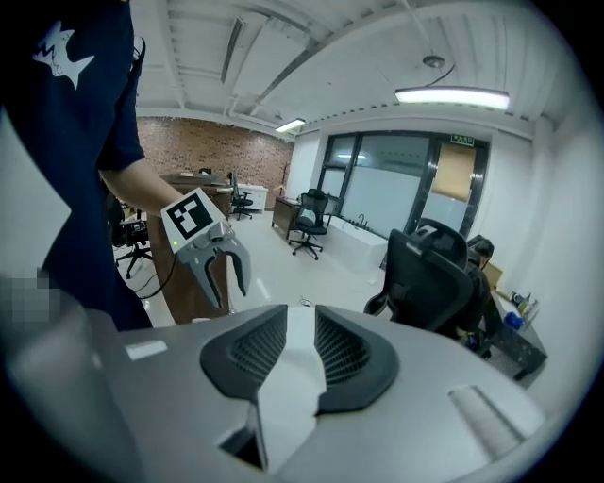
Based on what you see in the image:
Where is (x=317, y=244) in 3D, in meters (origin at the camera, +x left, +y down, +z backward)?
(-0.286, 0.164, -2.792)

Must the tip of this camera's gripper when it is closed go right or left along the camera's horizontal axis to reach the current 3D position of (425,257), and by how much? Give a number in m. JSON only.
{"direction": "right", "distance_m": 0.475}

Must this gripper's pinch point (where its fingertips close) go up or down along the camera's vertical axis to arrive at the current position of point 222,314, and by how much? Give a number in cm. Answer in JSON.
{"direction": "down", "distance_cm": 49.5}

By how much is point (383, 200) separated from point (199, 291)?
9.816 feet

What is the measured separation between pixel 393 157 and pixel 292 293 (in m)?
2.94

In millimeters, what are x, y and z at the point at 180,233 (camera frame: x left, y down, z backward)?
(176, -4, -167)

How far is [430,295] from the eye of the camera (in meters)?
0.43

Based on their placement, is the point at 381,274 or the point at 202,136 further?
the point at 202,136

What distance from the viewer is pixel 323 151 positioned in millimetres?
3570

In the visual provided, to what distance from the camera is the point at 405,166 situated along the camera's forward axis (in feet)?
6.85

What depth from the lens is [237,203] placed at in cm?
336.5

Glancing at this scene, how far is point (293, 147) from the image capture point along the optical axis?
4382mm

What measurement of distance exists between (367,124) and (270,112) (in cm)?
236.5

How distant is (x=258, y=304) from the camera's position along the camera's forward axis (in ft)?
4.22

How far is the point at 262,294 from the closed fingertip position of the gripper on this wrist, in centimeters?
148.9

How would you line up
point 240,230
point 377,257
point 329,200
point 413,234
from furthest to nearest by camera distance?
1. point 329,200
2. point 240,230
3. point 377,257
4. point 413,234

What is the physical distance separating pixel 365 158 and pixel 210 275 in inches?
136.18

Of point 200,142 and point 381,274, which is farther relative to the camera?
point 200,142

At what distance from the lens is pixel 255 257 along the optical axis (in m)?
2.05

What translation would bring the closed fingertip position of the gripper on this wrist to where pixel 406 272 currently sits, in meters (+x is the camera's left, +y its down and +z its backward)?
(-0.524, 0.126, -0.505)

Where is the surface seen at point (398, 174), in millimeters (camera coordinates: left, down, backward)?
(-1756, -1149, -2206)

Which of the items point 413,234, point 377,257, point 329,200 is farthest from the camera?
point 329,200

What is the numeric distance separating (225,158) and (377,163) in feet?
12.85

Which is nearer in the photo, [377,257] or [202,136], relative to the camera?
[377,257]

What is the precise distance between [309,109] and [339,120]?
731 mm

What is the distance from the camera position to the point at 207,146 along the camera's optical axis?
3.04m

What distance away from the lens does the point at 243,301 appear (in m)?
1.26
